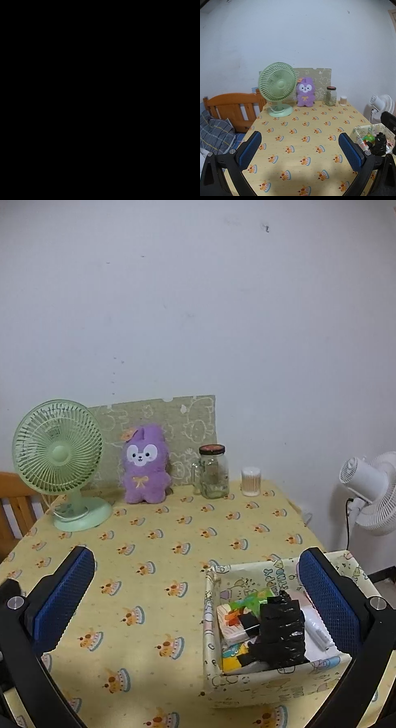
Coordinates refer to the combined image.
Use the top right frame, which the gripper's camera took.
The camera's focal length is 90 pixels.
<question>Please tell me whether the green desk fan at column 278, row 89 or the point at column 294, row 43 is farther from the camera.
[A] the point at column 294, row 43 [B] the green desk fan at column 278, row 89</question>
<answer>A</answer>
<question>Seen from the camera, which is farther off, the yellow tablecloth at column 298, row 128 or the purple plush rabbit at column 305, row 94?
[A] the yellow tablecloth [B] the purple plush rabbit</question>
<answer>B</answer>
<question>How far is the small cotton-swab tub at column 343, row 100 away from the green desk fan at column 278, row 89?
[A] 50cm [B] 11cm [C] 23cm</question>
<answer>A</answer>
<question>Is the small cotton-swab tub at column 343, row 100 nearer the camera than the wooden bed at column 235, row 108, or is it the reverse?
[A] the wooden bed [B] the small cotton-swab tub</question>
<answer>B</answer>
<question>what is distance of the point at column 323, row 33 to the camera
[A] 60cm [B] 92cm [C] 40cm</question>
<answer>A</answer>
